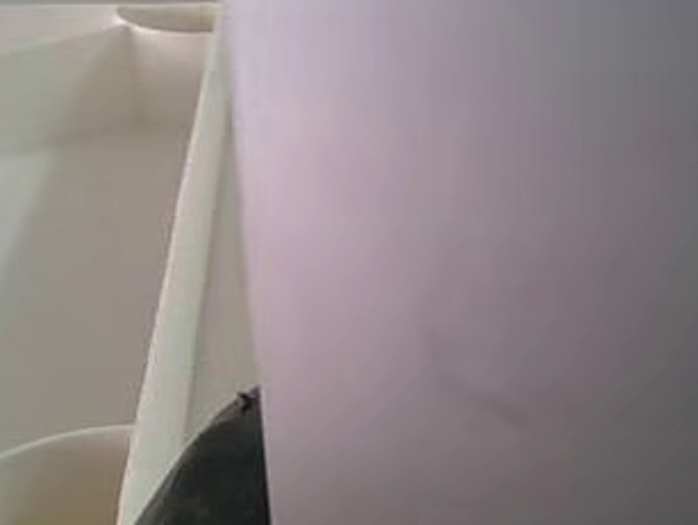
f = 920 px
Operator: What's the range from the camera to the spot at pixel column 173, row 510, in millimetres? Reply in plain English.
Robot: In camera coordinates, the spot at pixel column 173, row 510 has a depth of 65 mm.
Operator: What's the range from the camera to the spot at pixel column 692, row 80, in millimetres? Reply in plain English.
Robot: In camera coordinates, the spot at pixel column 692, row 80 has a depth of 48 mm.
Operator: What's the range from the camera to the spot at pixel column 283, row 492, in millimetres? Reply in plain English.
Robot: In camera coordinates, the spot at pixel column 283, row 492 has a depth of 59 mm.
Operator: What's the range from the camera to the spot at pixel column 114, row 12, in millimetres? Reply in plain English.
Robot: In camera coordinates, the spot at pixel column 114, row 12 has a depth of 306 mm.
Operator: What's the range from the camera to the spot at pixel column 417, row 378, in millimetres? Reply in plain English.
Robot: In camera coordinates, the spot at pixel column 417, row 378 has a depth of 52 mm.
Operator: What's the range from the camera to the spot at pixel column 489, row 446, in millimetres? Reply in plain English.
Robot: In camera coordinates, the spot at pixel column 489, row 446 has a depth of 52 mm.
